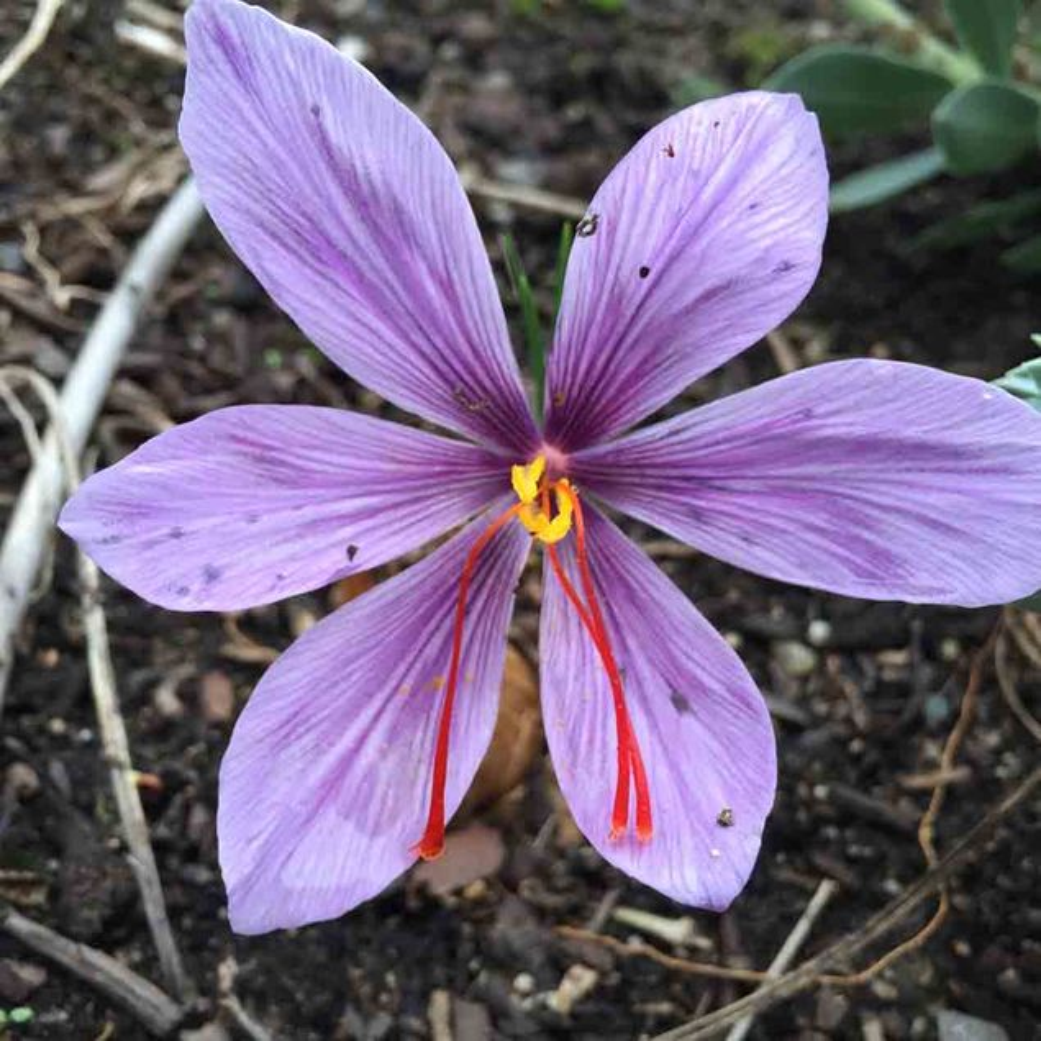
### Grasp planning: width of the lilac petal with veins at (272, 504)?
1.5 cm

### What's your best estimate of how long the saffron thread at (440, 771) is?
2.7 cm

### Which has the larger depth value, the lilac petal with veins at (272, 504) or the brown dried leaf at (510, 735)?
the brown dried leaf

